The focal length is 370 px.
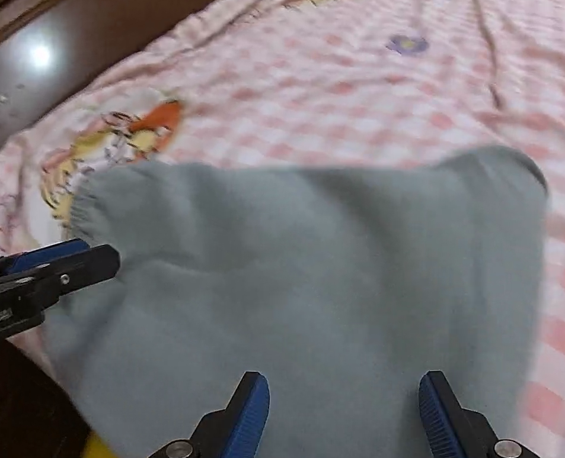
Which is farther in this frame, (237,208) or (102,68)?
(102,68)

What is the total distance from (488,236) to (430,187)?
36 millimetres

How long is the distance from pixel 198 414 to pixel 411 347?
0.315 ft

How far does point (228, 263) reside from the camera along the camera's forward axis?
183 millimetres

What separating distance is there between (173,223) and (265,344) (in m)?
0.09

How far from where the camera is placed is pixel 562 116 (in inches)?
8.77

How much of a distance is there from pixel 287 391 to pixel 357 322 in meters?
0.04

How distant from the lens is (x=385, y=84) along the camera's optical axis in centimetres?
31.8

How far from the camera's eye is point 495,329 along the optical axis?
0.388 feet

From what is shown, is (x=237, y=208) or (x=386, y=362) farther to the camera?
(x=237, y=208)

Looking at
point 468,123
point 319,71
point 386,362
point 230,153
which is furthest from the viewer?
point 319,71

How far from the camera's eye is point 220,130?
1.108 ft

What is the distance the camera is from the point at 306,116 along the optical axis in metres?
0.32

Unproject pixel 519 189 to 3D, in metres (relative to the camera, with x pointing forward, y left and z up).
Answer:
(0.151, -0.113, 0.023)

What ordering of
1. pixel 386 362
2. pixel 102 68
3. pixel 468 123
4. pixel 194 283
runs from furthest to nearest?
pixel 102 68, pixel 468 123, pixel 194 283, pixel 386 362

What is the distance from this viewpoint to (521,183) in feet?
0.50

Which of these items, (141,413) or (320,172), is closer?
(141,413)

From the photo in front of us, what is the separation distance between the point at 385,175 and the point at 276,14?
581 millimetres

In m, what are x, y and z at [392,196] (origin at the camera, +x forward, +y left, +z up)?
(0.162, -0.049, 0.016)

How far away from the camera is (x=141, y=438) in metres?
0.14

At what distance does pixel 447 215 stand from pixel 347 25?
0.42 meters

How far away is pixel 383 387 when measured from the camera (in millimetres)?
123

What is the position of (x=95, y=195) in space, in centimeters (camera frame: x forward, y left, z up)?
(23.6, 13.3, 2.8)
